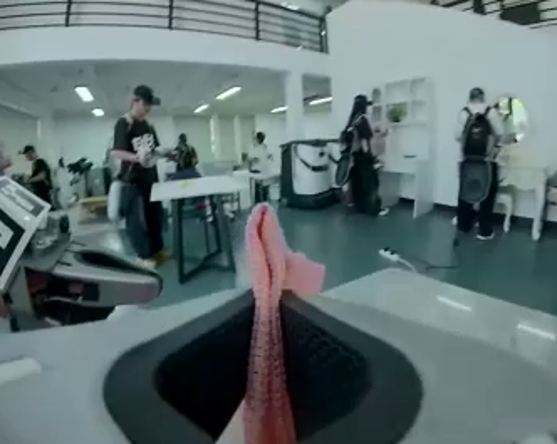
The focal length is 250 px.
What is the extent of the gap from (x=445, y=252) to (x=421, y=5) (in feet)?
11.002

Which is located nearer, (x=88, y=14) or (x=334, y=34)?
(x=88, y=14)

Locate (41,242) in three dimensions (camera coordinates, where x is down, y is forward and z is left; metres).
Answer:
(0.029, 0.181, 0.211)

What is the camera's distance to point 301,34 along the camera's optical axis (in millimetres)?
4266

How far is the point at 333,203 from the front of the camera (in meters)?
4.135

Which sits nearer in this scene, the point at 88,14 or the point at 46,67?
the point at 88,14

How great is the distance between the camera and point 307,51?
13.421 ft

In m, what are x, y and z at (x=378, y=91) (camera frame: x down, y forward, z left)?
(-2.004, 3.496, -1.608)

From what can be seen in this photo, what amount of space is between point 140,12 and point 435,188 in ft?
16.811

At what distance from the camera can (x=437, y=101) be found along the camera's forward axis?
2911 mm

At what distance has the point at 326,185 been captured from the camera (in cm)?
406.9

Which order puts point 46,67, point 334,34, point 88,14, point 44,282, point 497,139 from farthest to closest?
point 334,34 > point 46,67 > point 88,14 > point 497,139 > point 44,282

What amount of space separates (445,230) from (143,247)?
128.93 inches

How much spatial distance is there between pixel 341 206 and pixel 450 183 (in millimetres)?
1645

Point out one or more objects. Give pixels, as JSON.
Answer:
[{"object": "cloth", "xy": [265, 330]}]

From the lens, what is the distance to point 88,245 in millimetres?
245

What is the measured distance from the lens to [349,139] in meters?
3.142

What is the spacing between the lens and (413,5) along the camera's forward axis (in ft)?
8.540
